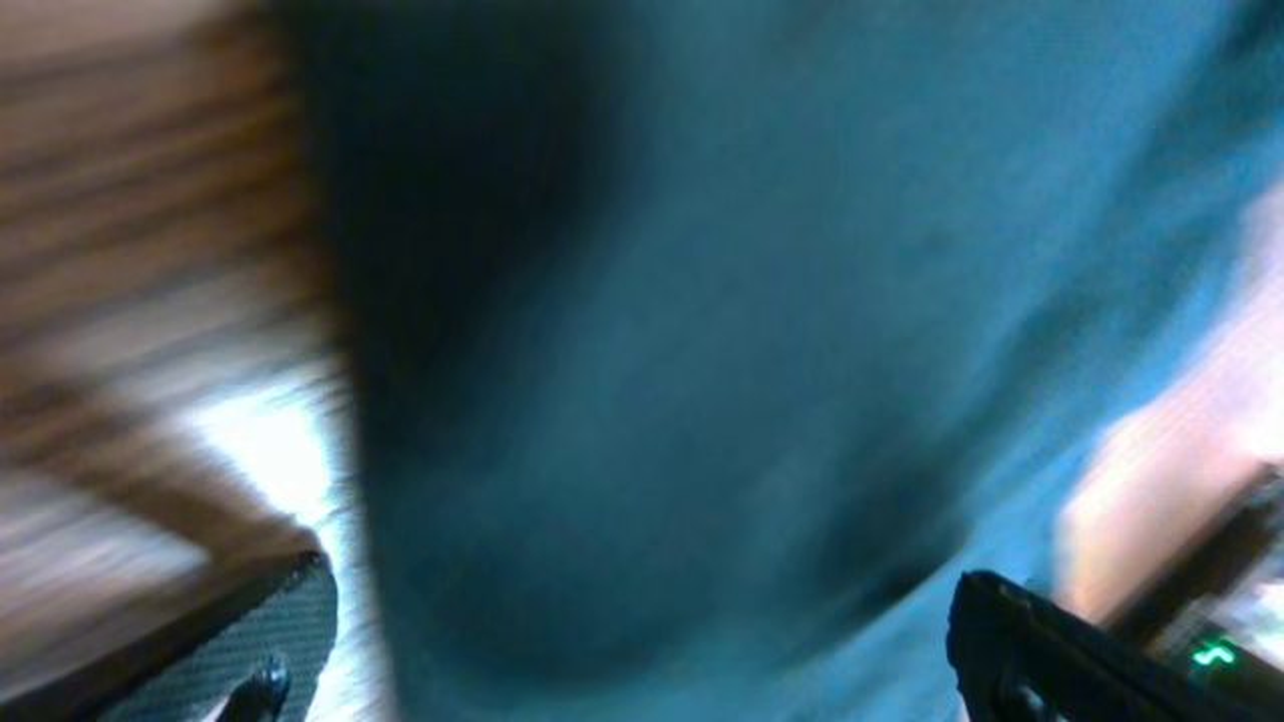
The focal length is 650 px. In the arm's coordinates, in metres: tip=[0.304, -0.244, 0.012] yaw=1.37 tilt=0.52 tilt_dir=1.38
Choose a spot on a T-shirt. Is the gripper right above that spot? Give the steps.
T-shirt: at (787, 251)
Spot straight below the gripper: (571, 503)
Offset right in the picture ≈ 0.043 m
Offset up in the picture ≈ 0.039 m
Picture right, in the arm's axes = (cos(yaw), sin(yaw)) = (cos(1.37), sin(1.37)) = (0.199, 0.980)
Picture up, in the arm's axes = (-sin(yaw), cos(yaw)) = (-0.980, 0.199)
Move = offset right × picture right + offset up × picture up = 0.043 × (0.199, 0.980) + 0.039 × (-0.980, 0.199) = (-0.030, 0.050) m
Target = tip + move = (0.304, -0.244) + (-0.030, 0.050) = (0.274, -0.194) m
Length of the move = √((-0.030)² + 0.050²) = 0.058 m
Lined up (within 0.02 m)? 0.058 ≥ 0.02, so no
